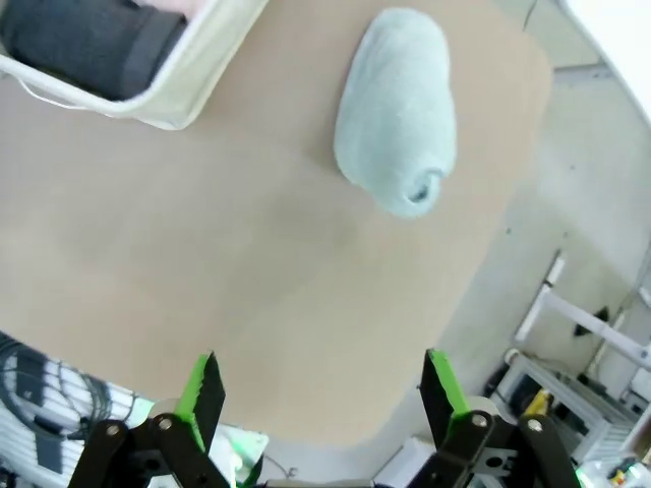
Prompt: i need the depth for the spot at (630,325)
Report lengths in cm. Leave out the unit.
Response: 223.2

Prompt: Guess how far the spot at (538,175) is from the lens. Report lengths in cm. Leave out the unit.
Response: 154.0

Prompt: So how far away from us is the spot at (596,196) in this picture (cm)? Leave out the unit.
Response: 170.3

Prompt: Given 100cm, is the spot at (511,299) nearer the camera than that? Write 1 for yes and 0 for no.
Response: 0

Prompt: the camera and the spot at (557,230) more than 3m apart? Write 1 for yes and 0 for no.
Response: 0

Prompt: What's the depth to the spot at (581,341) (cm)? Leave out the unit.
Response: 201.4

